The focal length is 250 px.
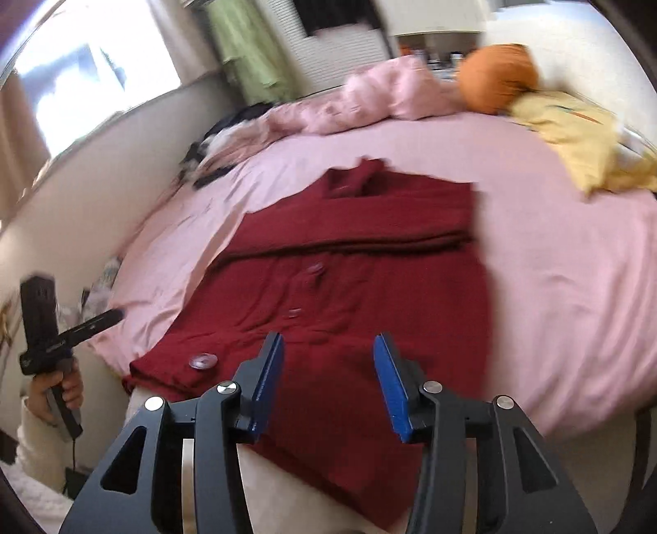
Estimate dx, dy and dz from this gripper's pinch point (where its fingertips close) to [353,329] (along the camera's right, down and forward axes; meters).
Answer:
(0.032, 0.030, 0.170)

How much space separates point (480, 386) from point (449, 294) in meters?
0.122

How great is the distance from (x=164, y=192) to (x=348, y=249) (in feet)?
3.865

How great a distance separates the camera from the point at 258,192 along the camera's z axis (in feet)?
2.364

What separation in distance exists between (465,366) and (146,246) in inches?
41.57

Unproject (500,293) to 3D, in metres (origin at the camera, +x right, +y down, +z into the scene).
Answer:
(0.216, 0.023, 0.259)

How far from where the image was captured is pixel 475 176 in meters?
0.429

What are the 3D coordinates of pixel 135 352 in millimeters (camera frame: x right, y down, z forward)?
(-420, 170, 416)

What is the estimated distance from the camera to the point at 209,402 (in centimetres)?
6.5

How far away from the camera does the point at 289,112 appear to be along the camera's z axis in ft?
3.247

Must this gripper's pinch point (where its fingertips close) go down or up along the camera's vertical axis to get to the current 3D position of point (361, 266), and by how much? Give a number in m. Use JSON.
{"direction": "up", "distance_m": 0.048}

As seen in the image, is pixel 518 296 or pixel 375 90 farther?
pixel 375 90

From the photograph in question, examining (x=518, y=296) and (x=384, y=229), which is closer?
(x=518, y=296)

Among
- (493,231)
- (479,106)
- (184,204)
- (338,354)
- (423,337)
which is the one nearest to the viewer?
(338,354)

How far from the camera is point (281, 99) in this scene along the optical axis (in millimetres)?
1371

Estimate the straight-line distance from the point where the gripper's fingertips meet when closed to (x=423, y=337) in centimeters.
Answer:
16.9

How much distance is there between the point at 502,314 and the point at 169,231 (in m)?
1.014

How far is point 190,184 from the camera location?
3.592 feet

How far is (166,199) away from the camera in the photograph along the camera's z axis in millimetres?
1060

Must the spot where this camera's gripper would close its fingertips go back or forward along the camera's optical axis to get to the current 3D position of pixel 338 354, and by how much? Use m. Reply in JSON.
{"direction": "forward", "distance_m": 0.086}

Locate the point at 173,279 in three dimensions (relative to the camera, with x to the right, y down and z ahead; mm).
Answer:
(-388, 13, 556)

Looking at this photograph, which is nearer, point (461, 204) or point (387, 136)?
point (461, 204)

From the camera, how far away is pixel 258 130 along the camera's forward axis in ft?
3.516

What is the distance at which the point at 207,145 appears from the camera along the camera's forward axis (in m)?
1.123

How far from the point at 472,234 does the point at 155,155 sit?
1432 millimetres

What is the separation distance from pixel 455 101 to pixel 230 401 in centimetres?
105.6

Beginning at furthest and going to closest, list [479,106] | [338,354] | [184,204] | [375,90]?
[184,204]
[375,90]
[479,106]
[338,354]
